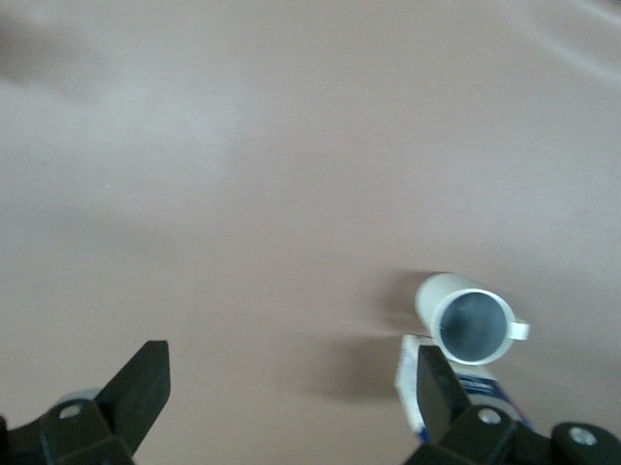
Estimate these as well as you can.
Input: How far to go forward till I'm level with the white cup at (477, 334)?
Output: about 31.8 centimetres
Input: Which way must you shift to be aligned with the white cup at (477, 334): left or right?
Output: right
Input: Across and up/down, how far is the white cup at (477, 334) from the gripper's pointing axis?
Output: right by 19.3 centimetres; down by 11.4 centimetres
